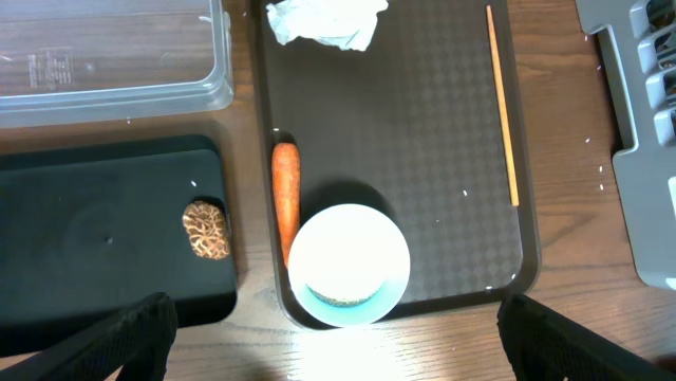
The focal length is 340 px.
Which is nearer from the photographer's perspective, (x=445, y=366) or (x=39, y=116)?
(x=39, y=116)

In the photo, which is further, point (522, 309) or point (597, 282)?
point (597, 282)

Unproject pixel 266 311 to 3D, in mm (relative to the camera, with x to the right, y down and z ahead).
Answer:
(-80, 131, 373)

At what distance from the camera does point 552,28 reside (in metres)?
0.424

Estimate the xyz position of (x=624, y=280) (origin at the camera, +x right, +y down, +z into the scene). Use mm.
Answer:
(351, 111, 419)

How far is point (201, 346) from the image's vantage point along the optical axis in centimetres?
36.5

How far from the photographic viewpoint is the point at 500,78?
408mm

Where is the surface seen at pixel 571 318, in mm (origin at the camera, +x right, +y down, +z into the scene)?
(279, 153, 410)

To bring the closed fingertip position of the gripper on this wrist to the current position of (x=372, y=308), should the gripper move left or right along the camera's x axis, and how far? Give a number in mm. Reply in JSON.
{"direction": "right", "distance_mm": 34}

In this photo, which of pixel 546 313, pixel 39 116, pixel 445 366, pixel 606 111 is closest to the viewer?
pixel 546 313

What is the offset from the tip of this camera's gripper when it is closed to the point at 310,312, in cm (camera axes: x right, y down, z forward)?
(-3.0, 8.7, 24.7)

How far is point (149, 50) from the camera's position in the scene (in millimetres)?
373

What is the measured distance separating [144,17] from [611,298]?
2.091 feet

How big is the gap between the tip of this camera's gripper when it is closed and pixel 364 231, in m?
0.271

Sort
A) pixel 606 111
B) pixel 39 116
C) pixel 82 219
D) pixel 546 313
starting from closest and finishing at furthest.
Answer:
pixel 546 313 → pixel 39 116 → pixel 82 219 → pixel 606 111

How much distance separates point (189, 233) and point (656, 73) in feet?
1.698

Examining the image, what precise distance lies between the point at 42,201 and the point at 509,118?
0.526m

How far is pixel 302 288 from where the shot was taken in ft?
1.162

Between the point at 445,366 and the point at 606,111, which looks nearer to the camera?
the point at 445,366

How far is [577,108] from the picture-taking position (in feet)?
1.385

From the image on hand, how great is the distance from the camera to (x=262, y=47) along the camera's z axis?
1.260 ft

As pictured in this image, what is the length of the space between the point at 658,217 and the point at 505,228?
0.545 feet

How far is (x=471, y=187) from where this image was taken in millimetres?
400

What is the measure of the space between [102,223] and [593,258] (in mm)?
565

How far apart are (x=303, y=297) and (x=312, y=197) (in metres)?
0.107

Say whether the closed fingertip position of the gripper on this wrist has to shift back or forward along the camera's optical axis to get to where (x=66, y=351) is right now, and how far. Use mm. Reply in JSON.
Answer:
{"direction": "back", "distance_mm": 34}

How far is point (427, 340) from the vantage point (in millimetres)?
389
